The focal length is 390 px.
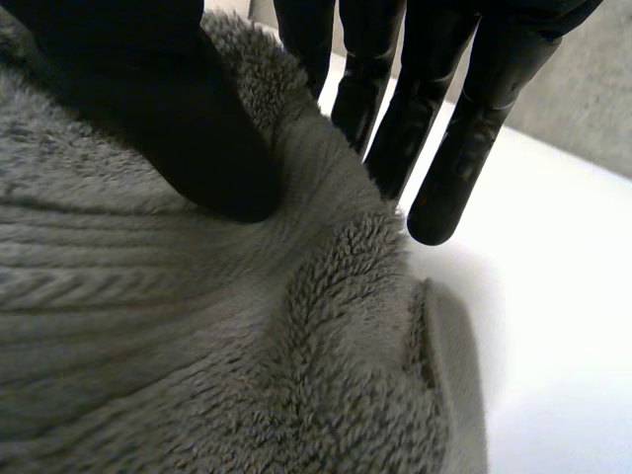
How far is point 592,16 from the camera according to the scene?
0.439 meters
